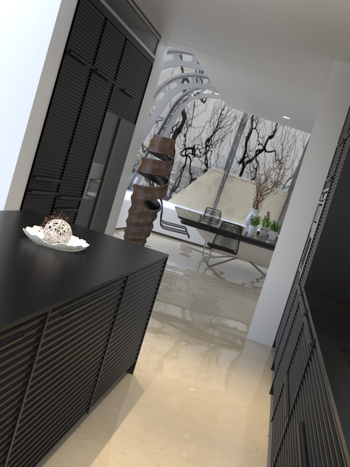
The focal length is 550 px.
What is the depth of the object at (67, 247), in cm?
283.2
